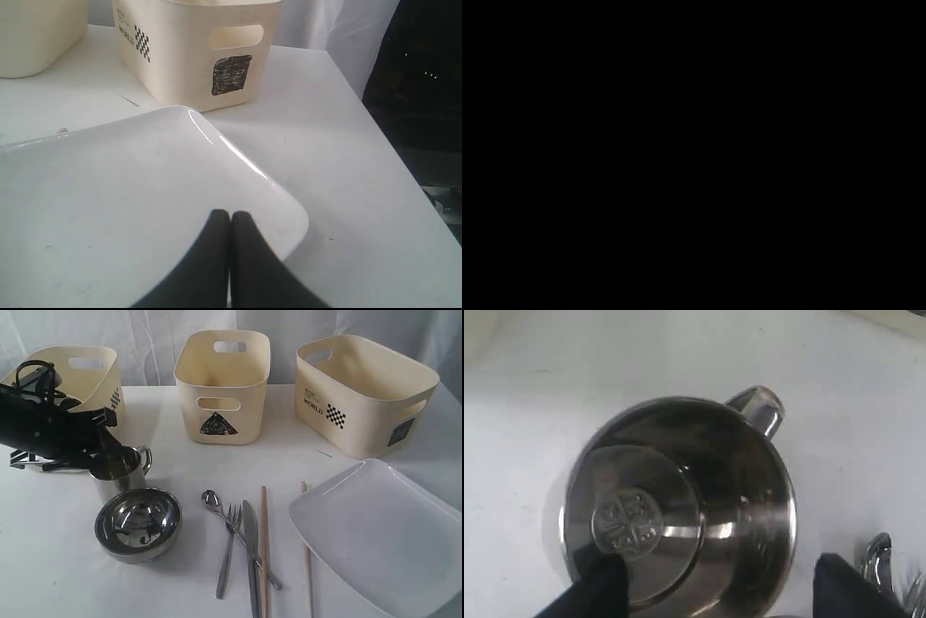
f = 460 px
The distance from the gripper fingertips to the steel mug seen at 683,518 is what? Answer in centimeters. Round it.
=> Approx. 11 cm
